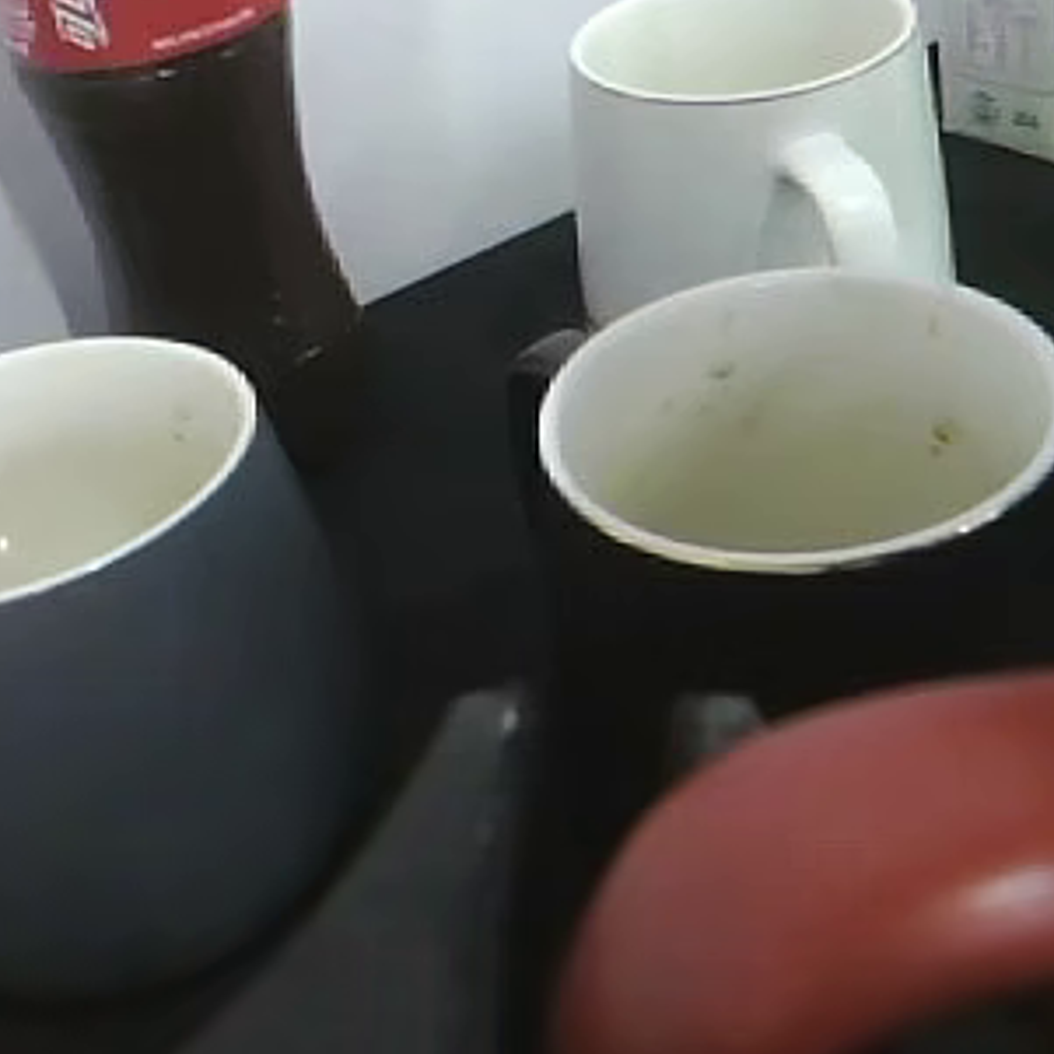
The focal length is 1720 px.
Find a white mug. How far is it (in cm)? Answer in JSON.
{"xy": [754, 131], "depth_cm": 35.9}
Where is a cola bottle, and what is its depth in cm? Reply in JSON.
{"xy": [141, 33], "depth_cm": 34.6}
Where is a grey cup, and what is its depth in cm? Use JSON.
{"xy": [71, 646], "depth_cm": 25.0}
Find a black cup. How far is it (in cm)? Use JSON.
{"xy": [814, 488], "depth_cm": 29.8}
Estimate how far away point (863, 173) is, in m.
0.351
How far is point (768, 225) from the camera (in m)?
0.367
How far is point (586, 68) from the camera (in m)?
0.394
